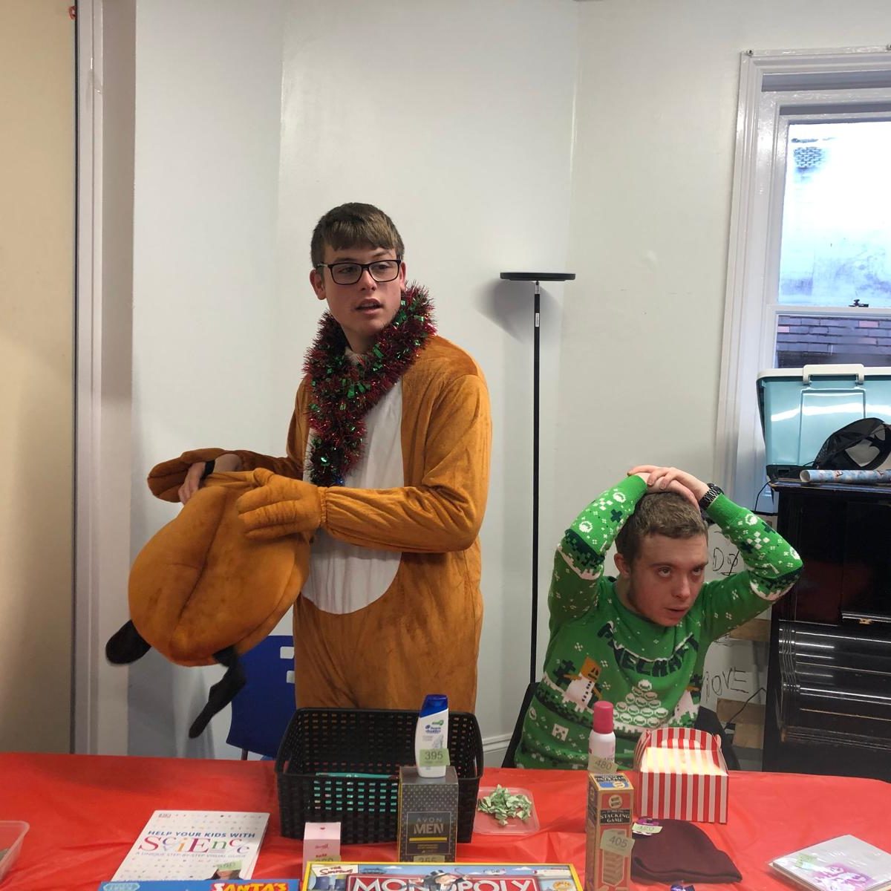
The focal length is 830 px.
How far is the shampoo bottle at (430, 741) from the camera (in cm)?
115.3
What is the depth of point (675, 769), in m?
1.25
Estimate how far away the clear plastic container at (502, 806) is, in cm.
125.7
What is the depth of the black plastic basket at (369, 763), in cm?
133.6
